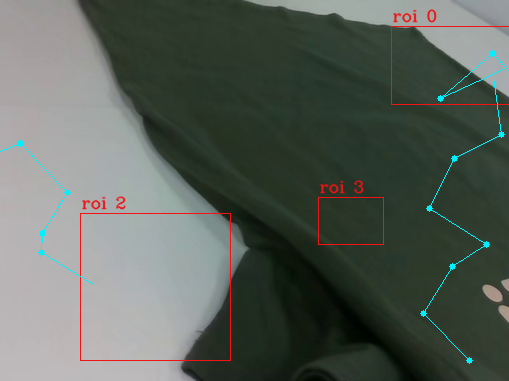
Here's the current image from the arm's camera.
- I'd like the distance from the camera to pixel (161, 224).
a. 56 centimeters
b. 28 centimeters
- b. 28 centimeters
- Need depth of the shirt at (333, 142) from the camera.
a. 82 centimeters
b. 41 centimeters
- b. 41 centimeters
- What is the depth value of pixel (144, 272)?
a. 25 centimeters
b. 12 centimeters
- a. 25 centimeters
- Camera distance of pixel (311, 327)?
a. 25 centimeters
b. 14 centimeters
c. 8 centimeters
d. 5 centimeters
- a. 25 centimeters
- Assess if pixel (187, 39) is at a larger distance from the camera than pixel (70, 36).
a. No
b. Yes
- b. Yes
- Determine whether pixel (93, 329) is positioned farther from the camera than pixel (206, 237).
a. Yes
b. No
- b. No
